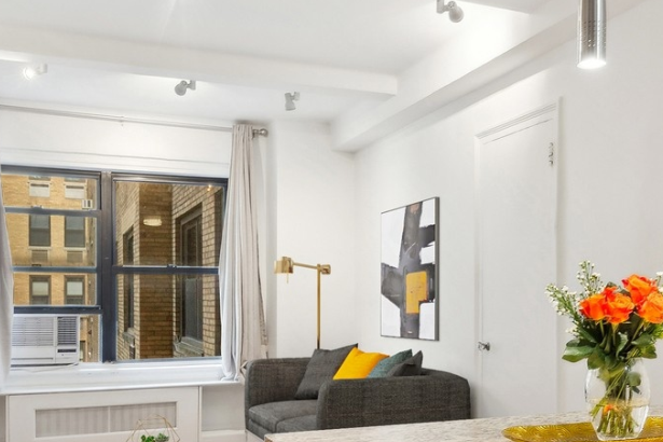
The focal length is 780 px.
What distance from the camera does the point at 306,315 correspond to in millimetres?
6499

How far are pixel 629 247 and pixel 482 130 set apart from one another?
1.49m

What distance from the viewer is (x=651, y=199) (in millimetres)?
3171

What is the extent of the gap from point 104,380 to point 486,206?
3574 millimetres

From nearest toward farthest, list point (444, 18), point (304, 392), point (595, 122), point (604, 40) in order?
point (604, 40)
point (595, 122)
point (444, 18)
point (304, 392)

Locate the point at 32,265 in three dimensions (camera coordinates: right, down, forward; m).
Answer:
(-2.35, 0.38, 6.44)

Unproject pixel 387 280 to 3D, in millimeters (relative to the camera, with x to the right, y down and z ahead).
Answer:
(431, 458, 5770)

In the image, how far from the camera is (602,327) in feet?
5.81

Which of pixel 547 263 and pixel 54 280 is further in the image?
pixel 54 280

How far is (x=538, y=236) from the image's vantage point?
13.0 feet

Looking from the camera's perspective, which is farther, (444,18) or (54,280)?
(54,280)

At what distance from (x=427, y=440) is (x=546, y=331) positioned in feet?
7.15

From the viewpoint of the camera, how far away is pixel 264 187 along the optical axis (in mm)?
6734

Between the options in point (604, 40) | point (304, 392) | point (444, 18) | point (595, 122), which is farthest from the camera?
point (304, 392)

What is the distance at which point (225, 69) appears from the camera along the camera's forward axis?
16.7 feet

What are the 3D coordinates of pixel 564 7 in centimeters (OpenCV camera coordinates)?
(105, -95, 351)

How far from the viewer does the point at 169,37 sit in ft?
15.8

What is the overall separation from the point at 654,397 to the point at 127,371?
460cm

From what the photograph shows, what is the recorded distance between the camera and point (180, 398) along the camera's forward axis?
6.14m

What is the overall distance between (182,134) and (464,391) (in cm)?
348

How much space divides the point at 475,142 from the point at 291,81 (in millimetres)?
1319

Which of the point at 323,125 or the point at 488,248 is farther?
the point at 323,125

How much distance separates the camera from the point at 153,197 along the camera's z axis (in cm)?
685
